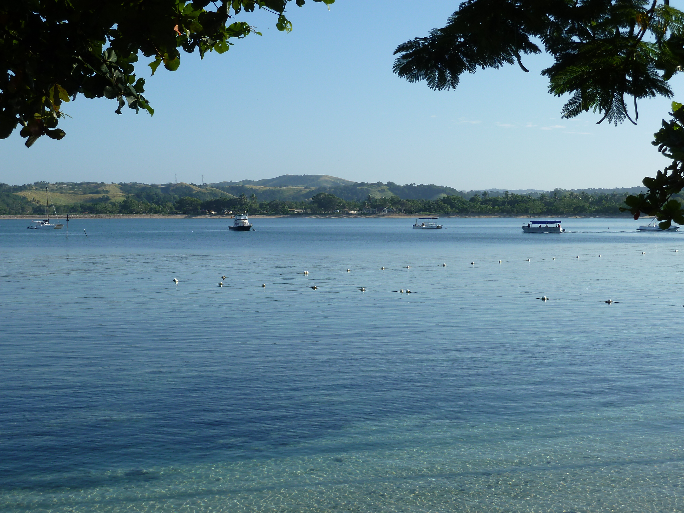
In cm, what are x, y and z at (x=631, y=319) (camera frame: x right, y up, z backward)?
(1069, -233, -2330)

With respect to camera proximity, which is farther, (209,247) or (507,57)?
(209,247)

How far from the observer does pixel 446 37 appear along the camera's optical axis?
21.6ft

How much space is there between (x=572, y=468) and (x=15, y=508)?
26.2 ft

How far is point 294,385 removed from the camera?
14.1 meters

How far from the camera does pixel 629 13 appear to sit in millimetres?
5883

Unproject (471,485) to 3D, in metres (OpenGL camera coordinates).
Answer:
(1.89, -3.32, -9.15)

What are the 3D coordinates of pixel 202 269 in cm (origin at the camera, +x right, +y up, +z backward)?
(-1010, -96, -4569)

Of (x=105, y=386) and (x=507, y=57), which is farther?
(x=105, y=386)

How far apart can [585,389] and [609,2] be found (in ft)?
32.1

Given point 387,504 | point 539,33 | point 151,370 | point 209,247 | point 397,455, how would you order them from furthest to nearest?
point 209,247, point 151,370, point 397,455, point 387,504, point 539,33

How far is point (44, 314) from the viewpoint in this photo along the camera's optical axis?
24.5 meters

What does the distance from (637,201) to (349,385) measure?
32.6 feet

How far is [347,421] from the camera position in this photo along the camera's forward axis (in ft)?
38.3

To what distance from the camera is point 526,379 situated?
47.7ft

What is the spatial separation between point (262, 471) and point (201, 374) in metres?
5.84

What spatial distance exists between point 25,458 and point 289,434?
4218mm

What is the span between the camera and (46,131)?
19.8ft

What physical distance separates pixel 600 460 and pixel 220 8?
861 cm

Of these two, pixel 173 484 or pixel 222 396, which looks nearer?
pixel 173 484

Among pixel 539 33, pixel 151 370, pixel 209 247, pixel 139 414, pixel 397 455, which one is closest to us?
pixel 539 33

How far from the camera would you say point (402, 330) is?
21078 millimetres

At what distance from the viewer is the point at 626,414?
1197cm
